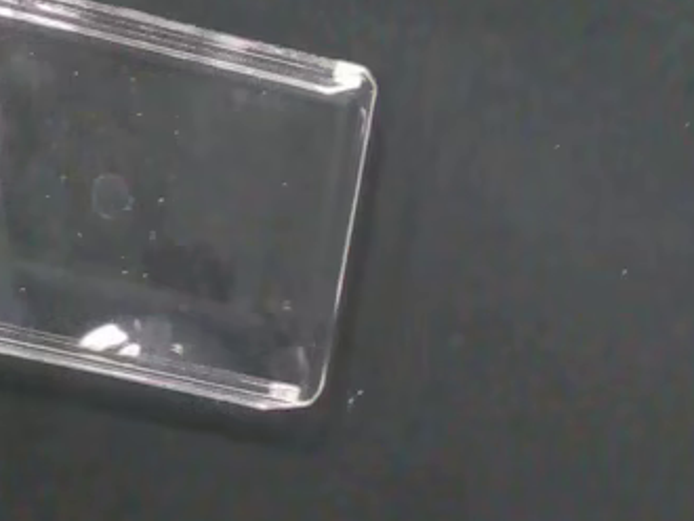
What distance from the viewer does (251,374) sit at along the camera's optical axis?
31.4cm

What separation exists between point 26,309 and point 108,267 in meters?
0.022

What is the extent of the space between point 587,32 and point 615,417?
0.114 meters

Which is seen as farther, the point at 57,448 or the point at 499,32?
the point at 499,32

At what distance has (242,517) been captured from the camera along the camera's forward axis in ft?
0.989

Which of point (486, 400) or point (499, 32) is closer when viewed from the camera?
point (486, 400)

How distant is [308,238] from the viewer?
33.0 cm

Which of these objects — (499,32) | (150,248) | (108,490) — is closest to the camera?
(108,490)

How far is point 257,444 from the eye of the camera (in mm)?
308

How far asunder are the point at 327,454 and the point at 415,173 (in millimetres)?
82

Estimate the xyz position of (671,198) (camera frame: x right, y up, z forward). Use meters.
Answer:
(0.089, 0.017, 0.357)

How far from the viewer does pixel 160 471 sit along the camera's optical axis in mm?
302

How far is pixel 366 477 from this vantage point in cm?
31.1

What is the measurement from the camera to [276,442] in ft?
1.016

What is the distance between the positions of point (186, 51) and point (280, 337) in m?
0.083

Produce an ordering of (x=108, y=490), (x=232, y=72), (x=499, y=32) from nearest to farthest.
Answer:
(x=108, y=490)
(x=232, y=72)
(x=499, y=32)

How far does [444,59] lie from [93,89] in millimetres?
97

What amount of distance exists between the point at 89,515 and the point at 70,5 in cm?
13.6

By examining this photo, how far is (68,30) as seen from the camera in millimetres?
339

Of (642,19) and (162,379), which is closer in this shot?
(162,379)

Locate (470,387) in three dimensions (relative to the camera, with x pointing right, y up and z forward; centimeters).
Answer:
(3.1, -3.2, 32.5)

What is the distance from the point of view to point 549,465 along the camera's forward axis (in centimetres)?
32.2

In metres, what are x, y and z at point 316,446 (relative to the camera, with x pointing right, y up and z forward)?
(-0.007, -0.045, 0.312)
